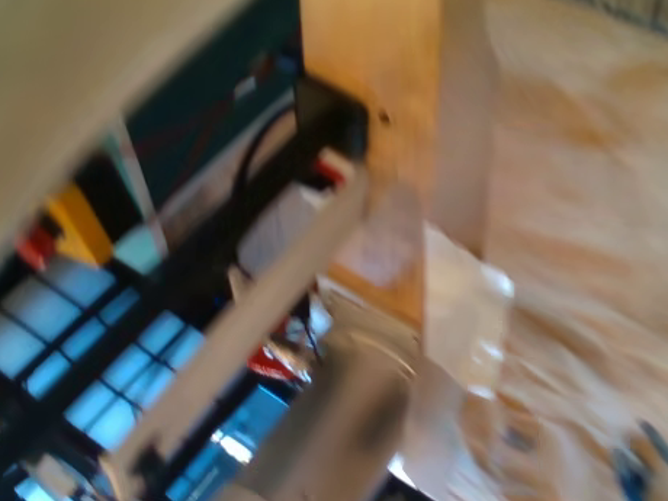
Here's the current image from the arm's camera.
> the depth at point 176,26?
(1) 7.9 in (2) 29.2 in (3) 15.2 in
1
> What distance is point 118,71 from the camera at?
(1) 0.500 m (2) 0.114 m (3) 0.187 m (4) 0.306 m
3
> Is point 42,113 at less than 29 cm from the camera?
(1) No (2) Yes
2
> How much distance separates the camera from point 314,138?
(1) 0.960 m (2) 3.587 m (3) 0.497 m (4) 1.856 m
3
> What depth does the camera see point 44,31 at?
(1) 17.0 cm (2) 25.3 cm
1
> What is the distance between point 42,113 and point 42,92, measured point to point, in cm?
0.4 cm
